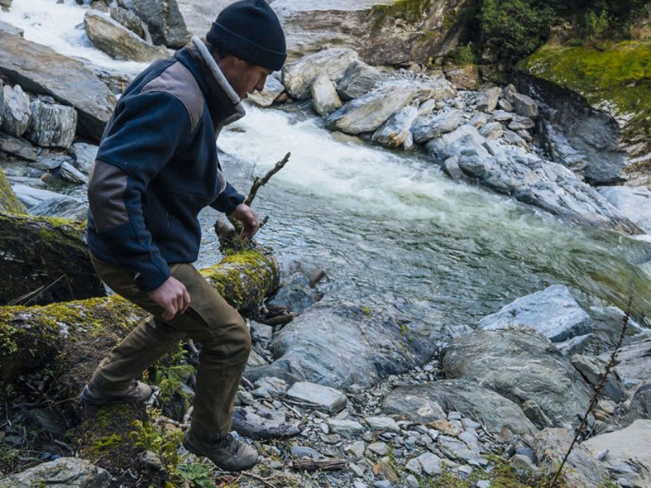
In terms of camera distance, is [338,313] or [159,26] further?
[159,26]

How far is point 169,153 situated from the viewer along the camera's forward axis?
2.58m

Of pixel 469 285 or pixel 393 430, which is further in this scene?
pixel 469 285

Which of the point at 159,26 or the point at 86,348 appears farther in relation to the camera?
the point at 159,26

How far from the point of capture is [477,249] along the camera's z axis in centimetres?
1191

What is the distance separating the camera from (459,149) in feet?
53.8

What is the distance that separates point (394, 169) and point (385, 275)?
6059 millimetres

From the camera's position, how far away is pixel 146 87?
2581mm

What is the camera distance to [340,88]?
1871 cm

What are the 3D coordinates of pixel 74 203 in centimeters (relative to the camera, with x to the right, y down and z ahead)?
(-324, -53, 818)

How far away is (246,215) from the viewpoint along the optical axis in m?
3.70

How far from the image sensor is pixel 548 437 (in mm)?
4460

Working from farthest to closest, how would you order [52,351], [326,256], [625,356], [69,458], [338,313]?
1. [326,256]
2. [625,356]
3. [338,313]
4. [52,351]
5. [69,458]

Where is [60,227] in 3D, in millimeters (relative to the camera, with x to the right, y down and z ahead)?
(-1883, -115, 4512)

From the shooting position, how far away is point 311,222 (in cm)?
1150

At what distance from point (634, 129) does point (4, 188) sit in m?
17.7

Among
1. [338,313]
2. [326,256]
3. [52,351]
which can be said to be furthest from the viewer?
[326,256]

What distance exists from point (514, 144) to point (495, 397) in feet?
46.0

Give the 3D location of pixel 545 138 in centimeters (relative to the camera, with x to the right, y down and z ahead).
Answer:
(664, -318, 1943)

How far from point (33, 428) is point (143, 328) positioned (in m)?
0.76

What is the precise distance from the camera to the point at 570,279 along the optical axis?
11.6 metres

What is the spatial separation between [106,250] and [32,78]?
11.6 metres

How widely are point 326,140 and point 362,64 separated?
4028 millimetres
